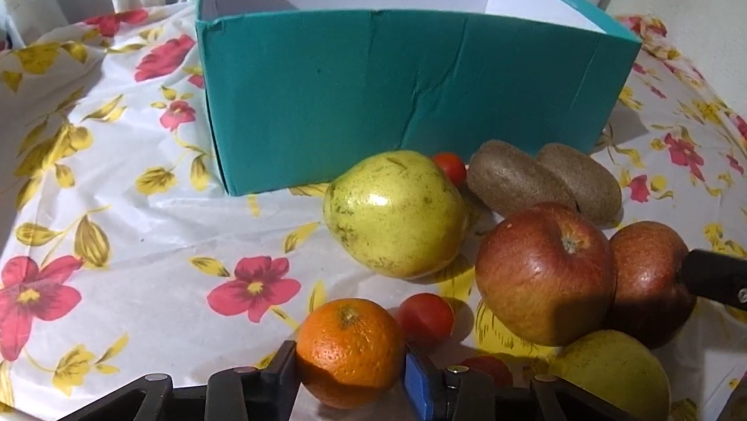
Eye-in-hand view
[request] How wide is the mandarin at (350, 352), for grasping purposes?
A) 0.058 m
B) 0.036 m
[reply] B) 0.036 m
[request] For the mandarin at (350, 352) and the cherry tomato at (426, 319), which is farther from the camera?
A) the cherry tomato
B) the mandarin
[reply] A) the cherry tomato
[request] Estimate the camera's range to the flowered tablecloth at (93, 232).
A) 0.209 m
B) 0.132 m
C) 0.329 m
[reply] A) 0.209 m
